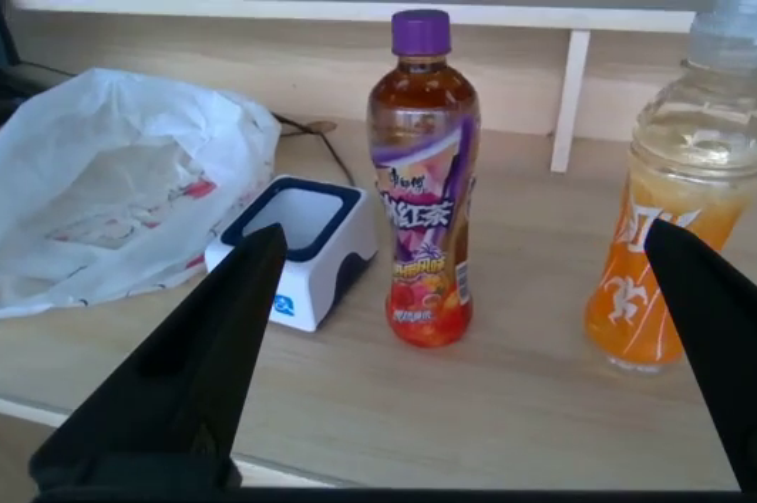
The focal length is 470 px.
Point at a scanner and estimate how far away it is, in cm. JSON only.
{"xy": [302, 249], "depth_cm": 34.0}
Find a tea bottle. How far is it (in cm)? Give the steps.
Location: (427, 185)
Edges: (377, 178), (473, 178)
Span in the image = 473 - 377 = 96 px
Physical span ≈ 5.4 cm
Distance = focal length · physical span / span in the image = 470 · 5.4 / 96 = 26.4 cm
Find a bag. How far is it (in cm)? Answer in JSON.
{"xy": [110, 185], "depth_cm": 55.0}
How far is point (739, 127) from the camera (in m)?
0.213
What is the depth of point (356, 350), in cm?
35.0
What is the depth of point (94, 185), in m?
0.546
